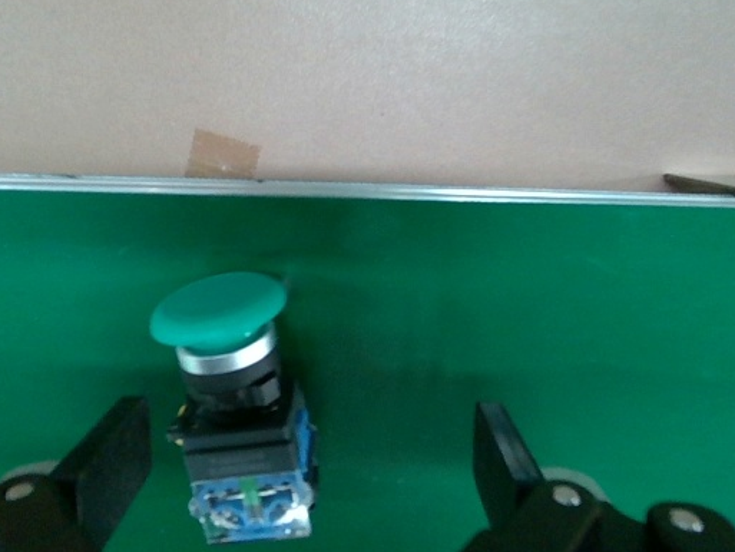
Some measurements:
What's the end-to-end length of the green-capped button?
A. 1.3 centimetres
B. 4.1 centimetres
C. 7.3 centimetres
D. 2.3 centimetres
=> B
